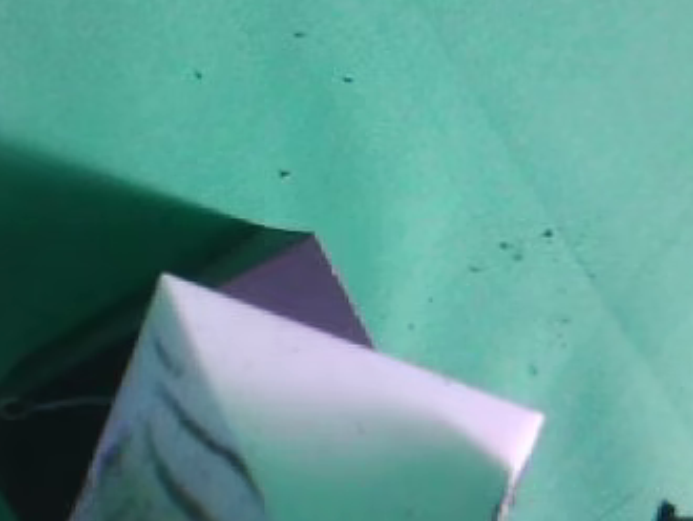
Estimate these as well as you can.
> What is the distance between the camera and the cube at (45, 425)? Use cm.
15.7 centimeters
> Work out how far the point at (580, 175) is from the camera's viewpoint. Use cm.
23.7 centimeters
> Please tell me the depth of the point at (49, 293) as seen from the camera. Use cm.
21.6 centimeters
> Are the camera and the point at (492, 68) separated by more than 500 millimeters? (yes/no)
no
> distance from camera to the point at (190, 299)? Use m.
0.126 meters
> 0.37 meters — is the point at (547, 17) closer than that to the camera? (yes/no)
yes
